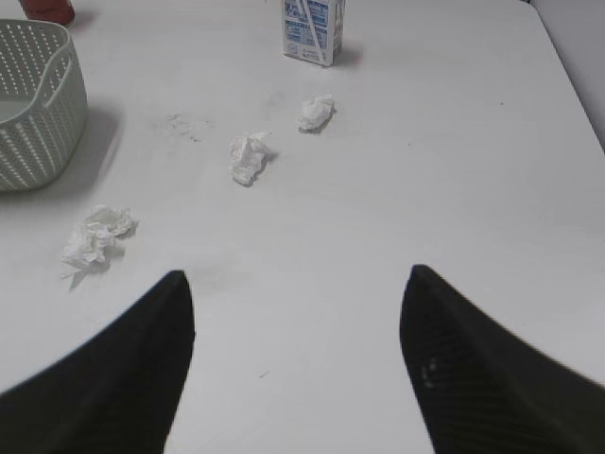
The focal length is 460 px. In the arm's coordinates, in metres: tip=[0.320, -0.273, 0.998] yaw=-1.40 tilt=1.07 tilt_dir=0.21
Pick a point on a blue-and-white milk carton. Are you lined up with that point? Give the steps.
Blue-and-white milk carton: at (312, 28)
Spot straight below the gripper: (320, 453)
Gap right in the picture ~ 0.011 m
Gap up in the picture ~ 0.393 m
Picture right, in the arm's axes = (cos(yaw), sin(yaw)) = (cos(-1.40), sin(-1.40)) = (0.170, -0.985)
Picture up, in the arm's axes = (-sin(yaw), cos(yaw)) = (0.985, 0.170)
Move = gap right * picture right + gap up * picture up = 0.011 * (0.170, -0.985) + 0.393 * (0.985, 0.170) = (0.389, 0.056) m
New position = tip + move = (0.320, -0.273) + (0.389, 0.056) = (0.709, -0.217) m
Length of the move = sqrt(0.389**2 + 0.056**2) = 0.393 m
Lined up (within 0.02 m)? 0.393 >= 0.02, so no
